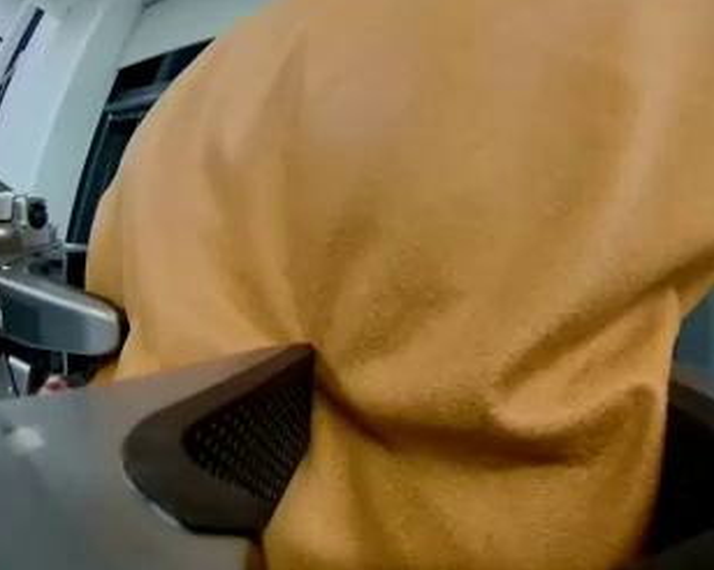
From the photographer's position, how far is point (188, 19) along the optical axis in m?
1.341

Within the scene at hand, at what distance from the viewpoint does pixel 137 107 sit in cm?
152.8

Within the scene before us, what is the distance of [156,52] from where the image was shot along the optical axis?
1.424 m

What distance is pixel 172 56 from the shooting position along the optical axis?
1.395m
